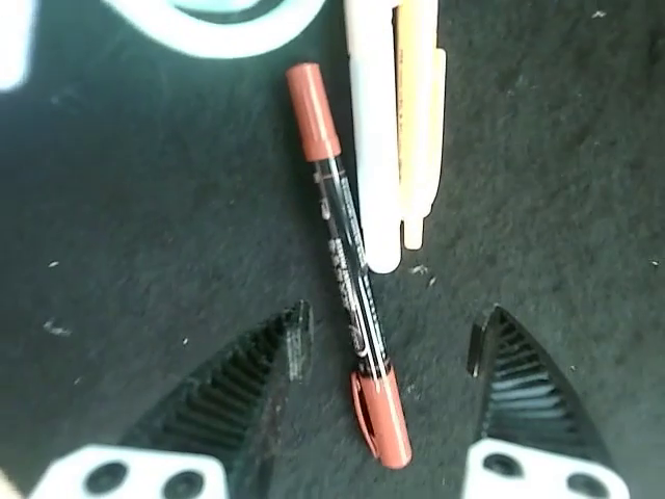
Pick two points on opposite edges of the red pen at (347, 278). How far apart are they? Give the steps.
Physical span ≈ 14.9 cm
Edges: (297, 64), (392, 468)
Span in pixels = √((392 - 297)² + (468 - 64)²) = 415 px
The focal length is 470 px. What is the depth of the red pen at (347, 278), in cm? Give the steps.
Distance = focal length × physical span / span in pixels = 470 × 14.9 / 415 = 16.9 cm
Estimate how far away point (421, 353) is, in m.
0.182
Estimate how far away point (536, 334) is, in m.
0.192
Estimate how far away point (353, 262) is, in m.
0.154
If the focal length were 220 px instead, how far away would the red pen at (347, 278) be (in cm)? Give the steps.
Distance = focal length × physical span / span in pixels = 220 × 14.9 / 415 = 7.9 cm
